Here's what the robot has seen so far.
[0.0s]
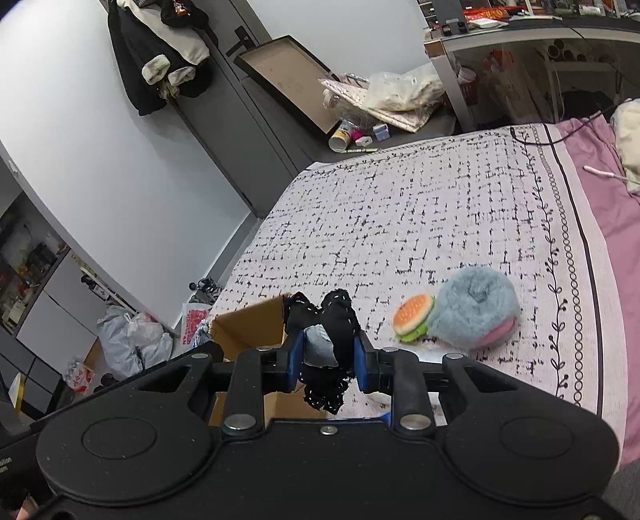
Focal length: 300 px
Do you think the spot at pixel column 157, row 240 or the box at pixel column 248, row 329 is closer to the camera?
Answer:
the box at pixel column 248, row 329
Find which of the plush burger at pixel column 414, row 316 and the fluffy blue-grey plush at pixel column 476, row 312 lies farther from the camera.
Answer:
the plush burger
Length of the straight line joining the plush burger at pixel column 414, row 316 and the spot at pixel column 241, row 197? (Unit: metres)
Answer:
1.704 m
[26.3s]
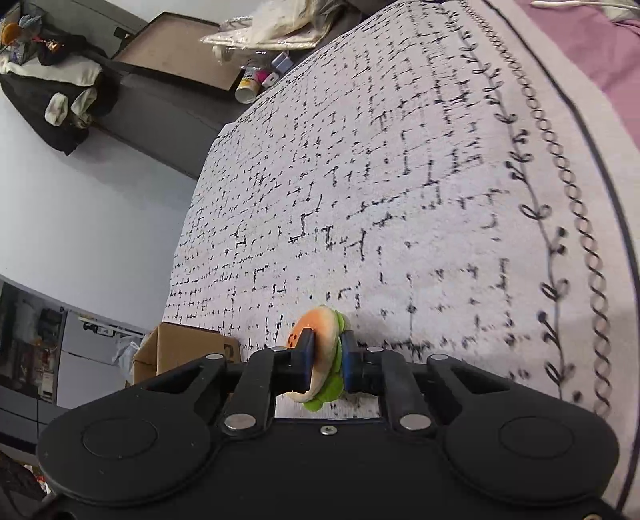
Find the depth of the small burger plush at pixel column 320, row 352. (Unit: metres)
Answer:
0.136 m
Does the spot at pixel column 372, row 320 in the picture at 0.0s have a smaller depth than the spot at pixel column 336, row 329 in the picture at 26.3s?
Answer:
no
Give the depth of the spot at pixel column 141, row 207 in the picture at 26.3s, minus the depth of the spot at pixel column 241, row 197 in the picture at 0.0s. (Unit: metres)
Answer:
-0.477 m
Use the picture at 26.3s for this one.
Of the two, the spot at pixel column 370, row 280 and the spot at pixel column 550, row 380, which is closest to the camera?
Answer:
the spot at pixel column 550, row 380
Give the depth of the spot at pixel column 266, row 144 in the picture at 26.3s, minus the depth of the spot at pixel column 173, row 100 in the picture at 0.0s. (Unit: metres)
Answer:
-0.892 m
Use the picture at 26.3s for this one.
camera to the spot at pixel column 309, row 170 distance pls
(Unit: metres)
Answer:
0.320 m
